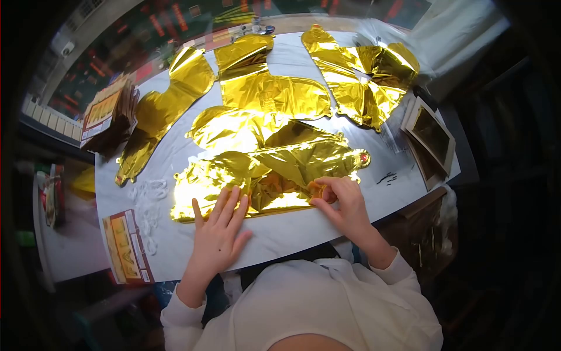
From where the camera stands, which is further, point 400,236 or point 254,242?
point 400,236

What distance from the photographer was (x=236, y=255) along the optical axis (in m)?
0.32

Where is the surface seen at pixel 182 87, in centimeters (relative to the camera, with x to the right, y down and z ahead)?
(-27.9, -26.5, 37.2)

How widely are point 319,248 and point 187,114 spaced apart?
512 millimetres

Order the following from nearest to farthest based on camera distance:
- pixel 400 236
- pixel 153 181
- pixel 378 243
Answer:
1. pixel 378 243
2. pixel 153 181
3. pixel 400 236

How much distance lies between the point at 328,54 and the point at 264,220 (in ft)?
1.58

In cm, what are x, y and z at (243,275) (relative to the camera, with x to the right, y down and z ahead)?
(-12.8, 26.7, 48.2)

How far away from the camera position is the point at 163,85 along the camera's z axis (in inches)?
14.61

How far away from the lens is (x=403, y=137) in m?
0.39

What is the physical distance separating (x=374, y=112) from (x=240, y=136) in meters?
0.33

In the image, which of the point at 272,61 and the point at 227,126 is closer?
the point at 227,126

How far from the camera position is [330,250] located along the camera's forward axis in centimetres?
50.6

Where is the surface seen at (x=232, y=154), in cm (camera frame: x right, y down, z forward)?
(-11.4, -6.7, 36.3)

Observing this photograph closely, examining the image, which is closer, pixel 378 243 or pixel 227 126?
pixel 378 243

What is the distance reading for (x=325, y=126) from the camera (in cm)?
38.4

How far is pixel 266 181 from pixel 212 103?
0.778ft

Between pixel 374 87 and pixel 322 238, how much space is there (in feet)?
1.38

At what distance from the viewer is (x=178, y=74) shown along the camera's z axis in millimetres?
377

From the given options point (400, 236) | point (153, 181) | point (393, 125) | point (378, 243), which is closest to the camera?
point (378, 243)

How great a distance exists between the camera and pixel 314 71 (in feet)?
1.32

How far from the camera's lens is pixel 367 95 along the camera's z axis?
1.292ft

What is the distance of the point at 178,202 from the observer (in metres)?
0.34

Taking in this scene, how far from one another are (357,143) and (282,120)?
0.18 m
